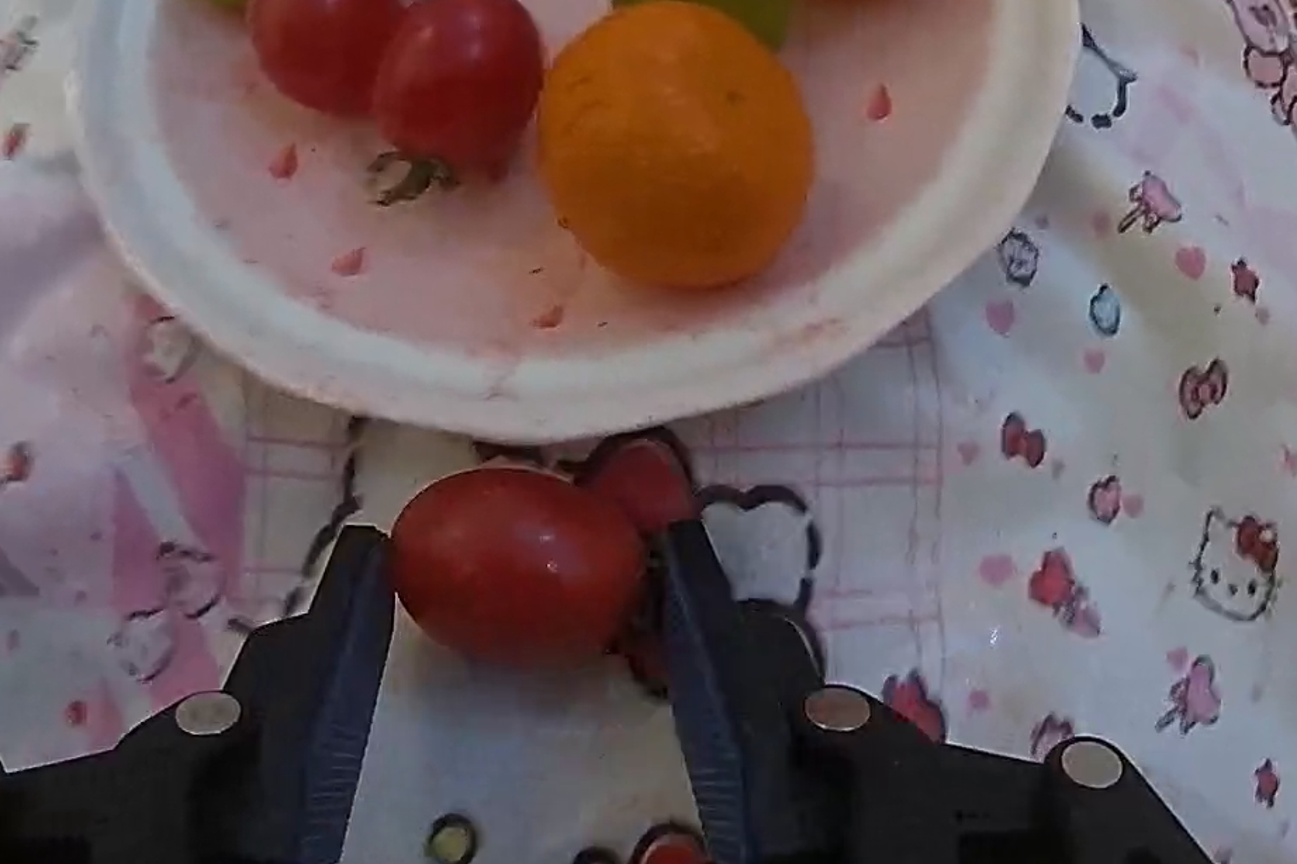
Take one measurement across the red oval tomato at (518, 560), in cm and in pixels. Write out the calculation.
True size ≈ 2.8 cm
Endpoints: (518, 467), (518, 663)
Size in pixels = 663 - 467 = 196 px
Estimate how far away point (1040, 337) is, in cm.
12.4
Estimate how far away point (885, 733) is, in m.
0.073
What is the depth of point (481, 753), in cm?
11.8
